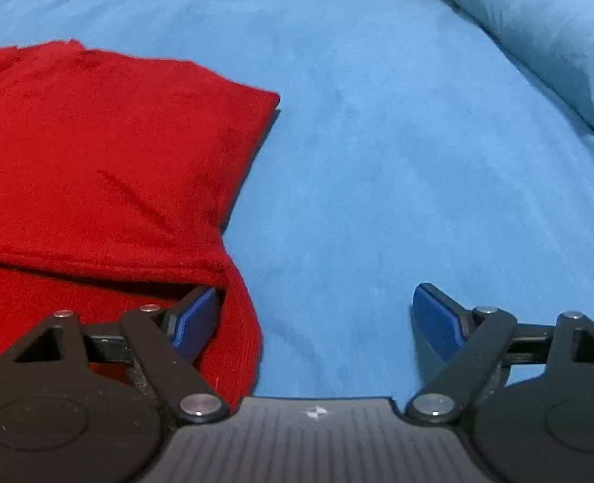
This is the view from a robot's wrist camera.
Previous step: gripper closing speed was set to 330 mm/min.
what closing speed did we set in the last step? 330 mm/min
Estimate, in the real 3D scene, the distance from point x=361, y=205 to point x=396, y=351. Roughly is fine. 9cm
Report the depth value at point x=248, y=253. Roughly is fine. 18cm
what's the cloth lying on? a blue fabric surface
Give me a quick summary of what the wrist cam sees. A gripper with its jaws open over a soft blue surface, with a folded red cloth on the left.
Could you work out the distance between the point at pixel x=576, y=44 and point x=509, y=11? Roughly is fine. 14cm
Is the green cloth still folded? The cloth is red, not green; it does look folded.
